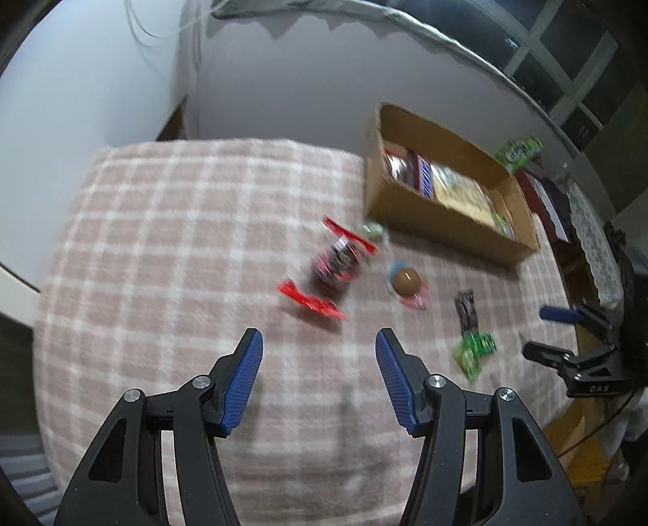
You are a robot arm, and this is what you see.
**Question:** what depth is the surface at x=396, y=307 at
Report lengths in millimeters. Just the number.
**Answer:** 223

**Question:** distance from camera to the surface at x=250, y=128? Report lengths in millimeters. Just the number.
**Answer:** 657

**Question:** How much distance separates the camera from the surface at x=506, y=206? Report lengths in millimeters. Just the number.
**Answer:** 316

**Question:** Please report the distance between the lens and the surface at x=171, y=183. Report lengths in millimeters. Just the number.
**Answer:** 218

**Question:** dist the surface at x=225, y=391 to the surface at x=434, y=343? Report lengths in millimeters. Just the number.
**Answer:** 206

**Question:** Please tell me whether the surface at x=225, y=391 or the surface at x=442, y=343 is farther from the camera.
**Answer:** surface at x=442, y=343

